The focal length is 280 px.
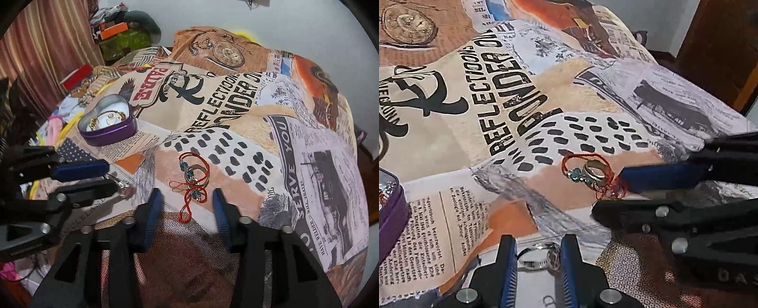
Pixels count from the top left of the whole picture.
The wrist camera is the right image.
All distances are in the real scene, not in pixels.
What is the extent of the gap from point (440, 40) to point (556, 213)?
19.54 inches

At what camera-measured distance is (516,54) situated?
0.358 meters

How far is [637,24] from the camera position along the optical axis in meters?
1.842

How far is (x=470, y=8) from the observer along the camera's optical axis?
24.66 inches

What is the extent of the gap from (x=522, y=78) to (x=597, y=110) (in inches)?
4.36

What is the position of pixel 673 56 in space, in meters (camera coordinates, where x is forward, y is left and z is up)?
(2.168, -0.921, 0.851)

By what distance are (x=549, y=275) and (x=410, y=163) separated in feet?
0.512

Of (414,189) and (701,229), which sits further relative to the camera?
(414,189)

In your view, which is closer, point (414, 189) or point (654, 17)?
point (414, 189)

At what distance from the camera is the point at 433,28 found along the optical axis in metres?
0.498

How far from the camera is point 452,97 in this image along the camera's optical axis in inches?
10.22

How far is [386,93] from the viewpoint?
245 mm

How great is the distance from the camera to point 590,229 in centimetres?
15.7

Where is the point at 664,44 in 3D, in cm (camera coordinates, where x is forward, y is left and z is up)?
(210.9, -82.2, 93.2)

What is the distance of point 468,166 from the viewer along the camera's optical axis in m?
0.218

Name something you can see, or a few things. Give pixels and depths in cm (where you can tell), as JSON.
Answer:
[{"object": "bedspread", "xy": [459, 101], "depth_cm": 26.0}, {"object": "silver ring", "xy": [537, 259]}, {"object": "red cord bracelet", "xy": [587, 173]}]

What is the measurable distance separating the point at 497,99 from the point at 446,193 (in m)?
0.123

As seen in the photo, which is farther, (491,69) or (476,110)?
(491,69)
